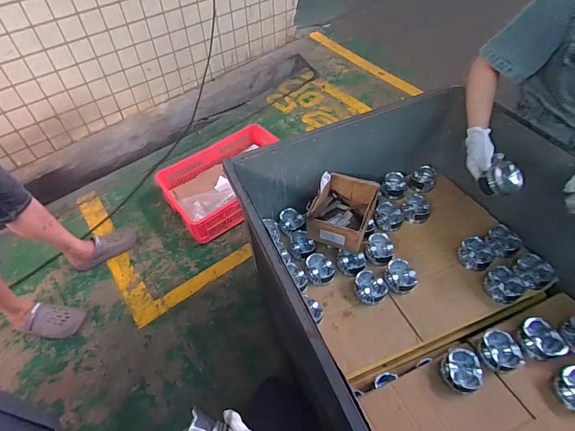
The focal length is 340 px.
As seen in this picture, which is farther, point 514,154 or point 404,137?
point 404,137

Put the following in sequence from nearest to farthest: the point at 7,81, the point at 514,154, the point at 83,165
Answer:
the point at 514,154, the point at 7,81, the point at 83,165

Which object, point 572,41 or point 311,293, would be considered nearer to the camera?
point 572,41

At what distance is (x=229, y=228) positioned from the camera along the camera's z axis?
1.520 metres

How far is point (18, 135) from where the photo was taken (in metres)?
1.661

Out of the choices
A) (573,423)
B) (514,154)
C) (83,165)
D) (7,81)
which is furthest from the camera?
(83,165)

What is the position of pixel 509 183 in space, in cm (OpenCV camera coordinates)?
(49.4, -7.1, 81.7)

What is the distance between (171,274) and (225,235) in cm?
28.8

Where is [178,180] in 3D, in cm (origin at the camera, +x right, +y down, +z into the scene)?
(-54.1, -17.4, 164.5)

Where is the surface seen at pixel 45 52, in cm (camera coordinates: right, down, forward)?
(-116.3, -78.3, 154.3)

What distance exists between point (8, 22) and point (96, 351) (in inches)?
57.40

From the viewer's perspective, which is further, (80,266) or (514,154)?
(80,266)

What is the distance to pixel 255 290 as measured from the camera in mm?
1331

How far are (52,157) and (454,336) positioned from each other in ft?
6.653

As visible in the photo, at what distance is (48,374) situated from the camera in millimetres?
1132

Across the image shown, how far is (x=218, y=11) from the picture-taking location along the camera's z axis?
1.903 meters

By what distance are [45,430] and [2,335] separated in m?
0.651

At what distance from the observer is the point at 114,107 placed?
6.217ft

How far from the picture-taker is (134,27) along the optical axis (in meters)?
1.709

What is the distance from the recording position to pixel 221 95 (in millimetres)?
2182

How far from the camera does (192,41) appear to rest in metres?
1.928

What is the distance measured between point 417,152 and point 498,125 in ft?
0.825

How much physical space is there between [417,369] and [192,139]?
1.643 m
